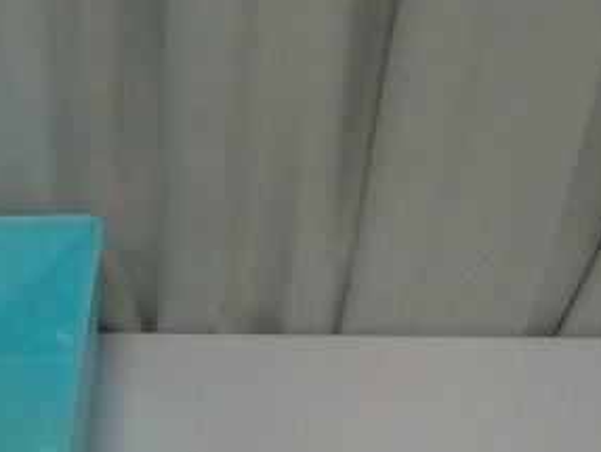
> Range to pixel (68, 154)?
Around 505 mm.
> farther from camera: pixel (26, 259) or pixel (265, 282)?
My answer is pixel (265, 282).
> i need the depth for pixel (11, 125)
It's about 486 mm away.
